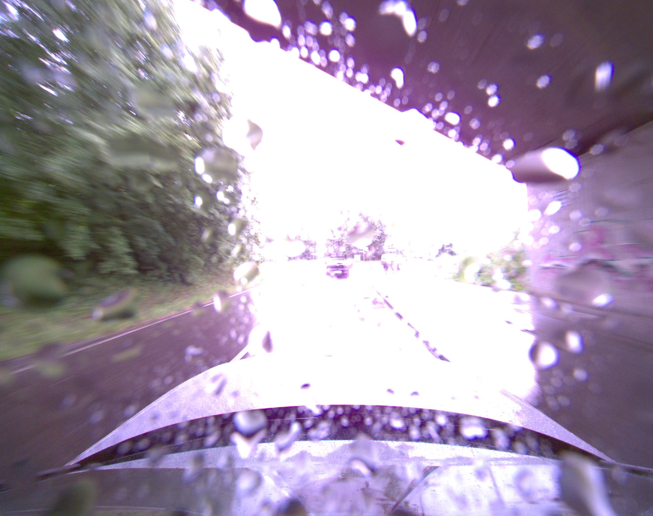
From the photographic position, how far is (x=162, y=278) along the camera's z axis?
35.8ft

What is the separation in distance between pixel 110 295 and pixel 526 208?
1368 cm

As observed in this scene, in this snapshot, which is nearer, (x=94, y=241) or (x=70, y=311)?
(x=70, y=311)

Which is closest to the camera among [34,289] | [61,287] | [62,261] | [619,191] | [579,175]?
[619,191]

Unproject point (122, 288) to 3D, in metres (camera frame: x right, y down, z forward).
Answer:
(-7.46, 1.13, 8.72)

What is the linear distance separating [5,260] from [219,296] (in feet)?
19.4

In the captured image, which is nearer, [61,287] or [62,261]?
[61,287]

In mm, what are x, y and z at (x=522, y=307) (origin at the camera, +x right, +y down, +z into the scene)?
(4844, 1262, 6198)

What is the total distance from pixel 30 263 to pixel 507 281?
1663 cm

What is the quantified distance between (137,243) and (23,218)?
3.19 meters

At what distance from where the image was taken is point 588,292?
6.15 metres

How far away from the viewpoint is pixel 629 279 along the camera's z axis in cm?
529

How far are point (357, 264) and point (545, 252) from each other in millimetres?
29366

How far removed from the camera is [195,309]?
8143 mm

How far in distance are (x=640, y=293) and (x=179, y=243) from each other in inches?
601

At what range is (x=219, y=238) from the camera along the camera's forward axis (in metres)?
10.7

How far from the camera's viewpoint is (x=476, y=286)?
10.9 m

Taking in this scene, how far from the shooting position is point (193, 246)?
44.4ft

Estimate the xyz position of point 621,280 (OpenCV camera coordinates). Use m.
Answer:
(6.47, 0.53, 5.44)

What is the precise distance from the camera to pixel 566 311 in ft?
18.3

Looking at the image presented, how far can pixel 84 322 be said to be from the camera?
260 inches

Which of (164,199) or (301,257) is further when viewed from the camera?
(301,257)

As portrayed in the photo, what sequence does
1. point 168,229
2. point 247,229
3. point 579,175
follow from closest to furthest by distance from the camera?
point 579,175
point 168,229
point 247,229
